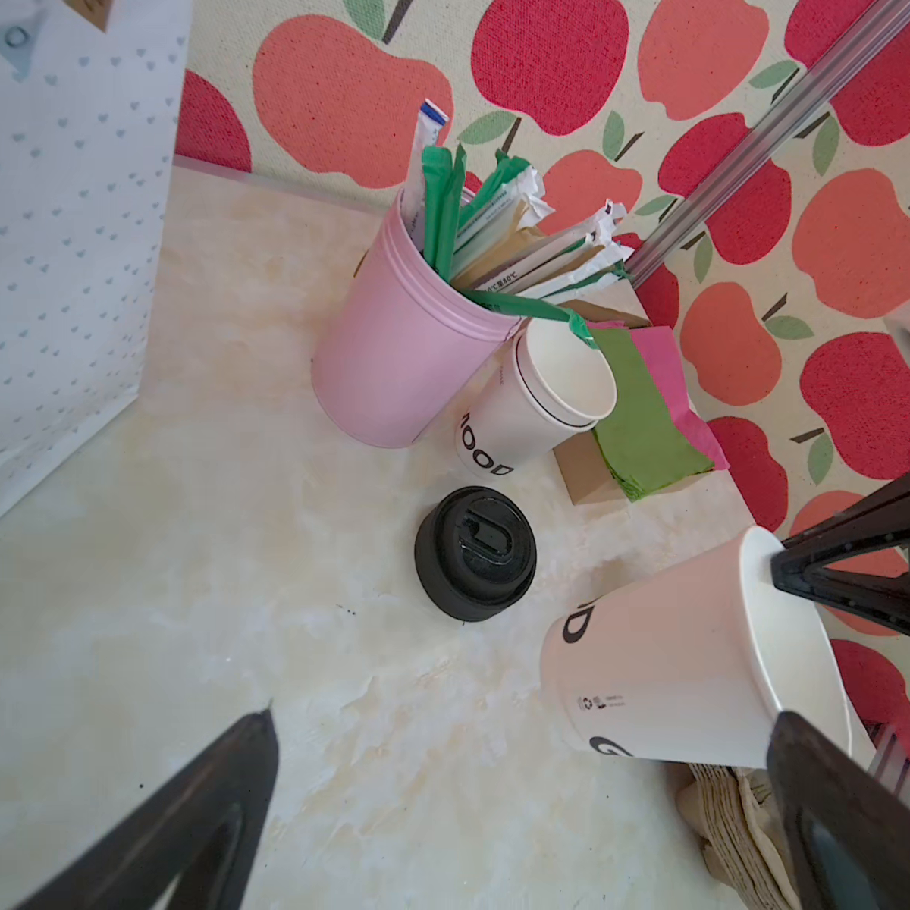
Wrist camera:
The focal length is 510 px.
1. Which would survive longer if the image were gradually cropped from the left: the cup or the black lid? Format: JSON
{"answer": "the cup"}
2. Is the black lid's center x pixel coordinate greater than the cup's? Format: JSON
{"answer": "no"}
